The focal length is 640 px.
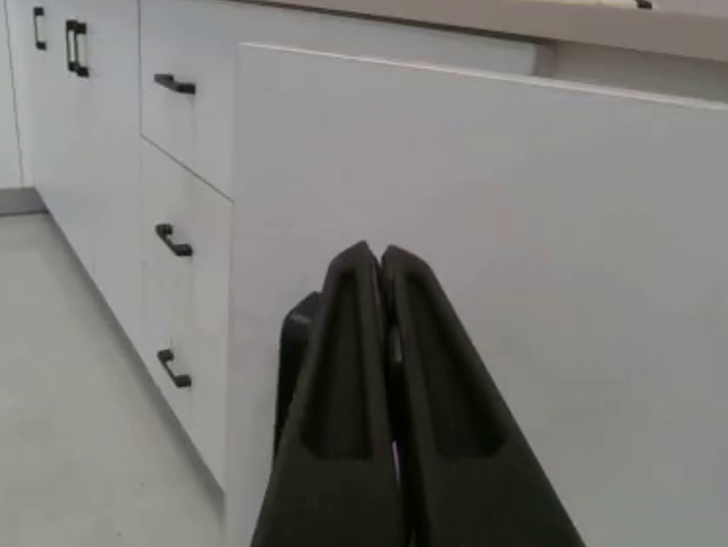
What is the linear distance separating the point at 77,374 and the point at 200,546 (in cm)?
52.4

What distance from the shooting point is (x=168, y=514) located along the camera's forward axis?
92.5cm

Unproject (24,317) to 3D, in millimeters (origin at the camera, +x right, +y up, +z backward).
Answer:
(-788, -103, -1423)

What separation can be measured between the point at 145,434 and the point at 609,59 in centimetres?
98.2

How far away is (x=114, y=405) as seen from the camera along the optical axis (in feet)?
3.769

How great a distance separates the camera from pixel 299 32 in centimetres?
60.4

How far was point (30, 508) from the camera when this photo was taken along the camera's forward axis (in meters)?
0.919

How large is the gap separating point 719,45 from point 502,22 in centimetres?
13.3

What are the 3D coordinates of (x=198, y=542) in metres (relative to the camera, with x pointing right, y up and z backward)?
(-0.238, -0.385, -0.885)

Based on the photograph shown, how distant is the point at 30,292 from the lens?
1.532 metres

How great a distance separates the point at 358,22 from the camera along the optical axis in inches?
20.32

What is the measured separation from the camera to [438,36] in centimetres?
44.5

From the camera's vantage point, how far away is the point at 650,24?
1.039ft

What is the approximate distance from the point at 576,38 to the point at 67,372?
118.2 centimetres

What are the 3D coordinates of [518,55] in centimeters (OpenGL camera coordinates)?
(9.3, 13.3, -39.1)

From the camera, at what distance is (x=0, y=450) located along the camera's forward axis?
102.5 centimetres
